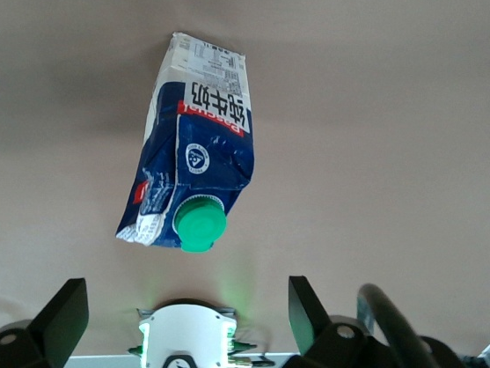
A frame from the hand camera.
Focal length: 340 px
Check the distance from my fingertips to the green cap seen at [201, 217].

roughly 4.5 centimetres

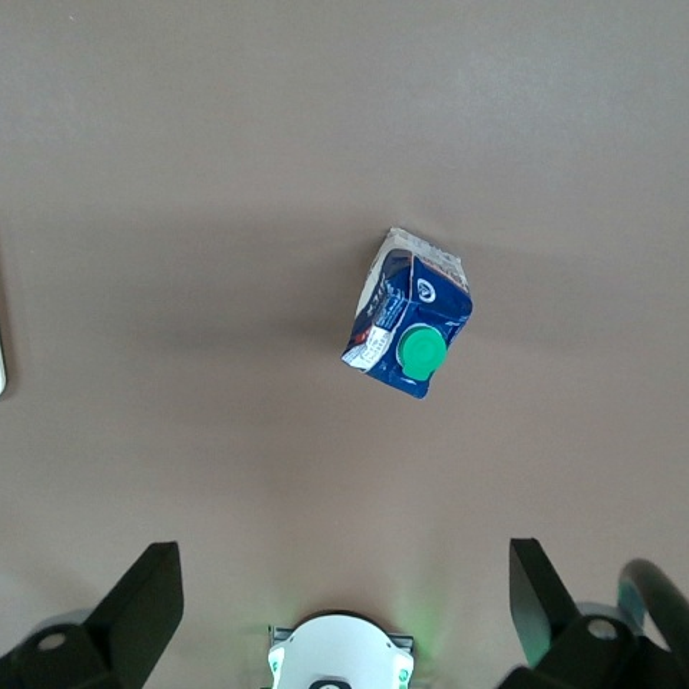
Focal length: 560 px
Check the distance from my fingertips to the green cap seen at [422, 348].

roughly 21.6 centimetres

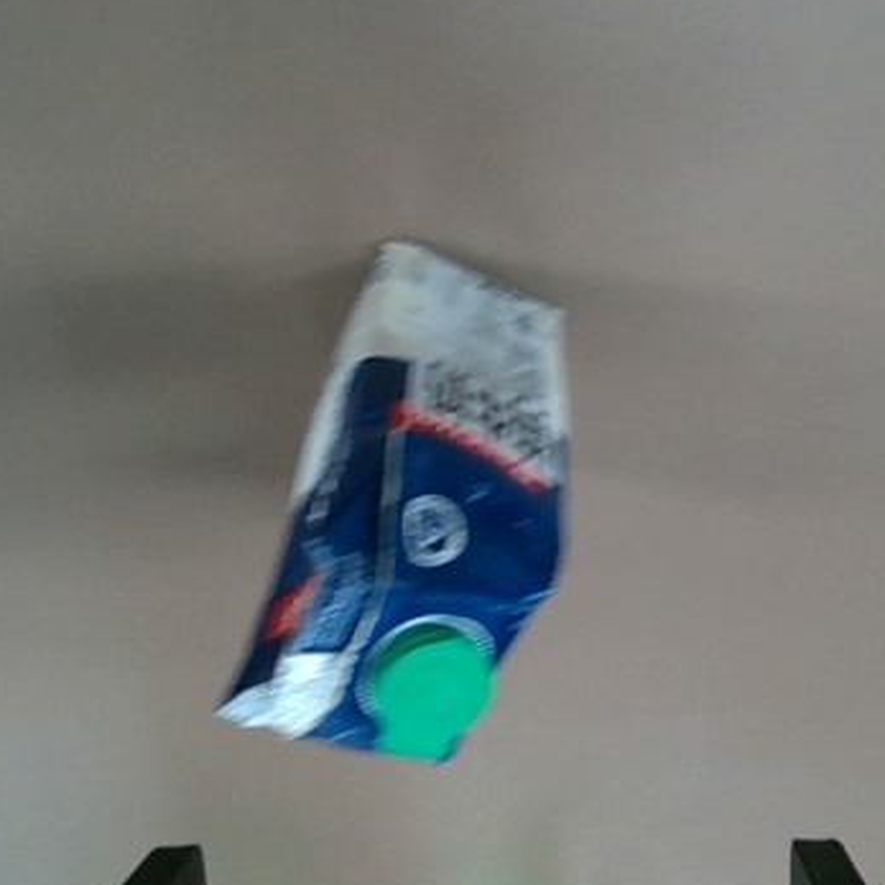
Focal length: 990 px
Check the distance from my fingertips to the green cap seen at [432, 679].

roughly 9.0 centimetres

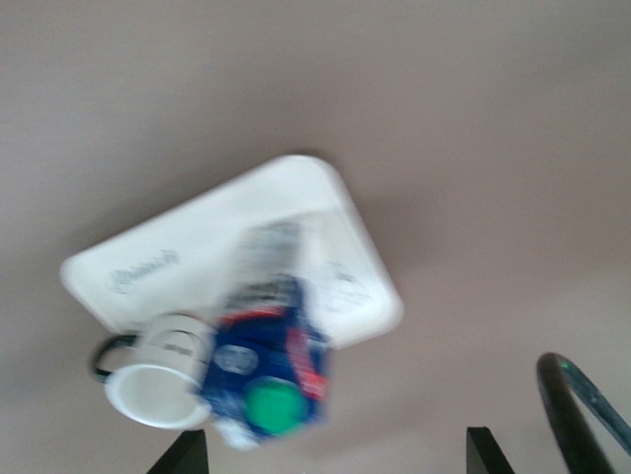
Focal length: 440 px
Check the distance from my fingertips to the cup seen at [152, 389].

roughly 38.4 centimetres

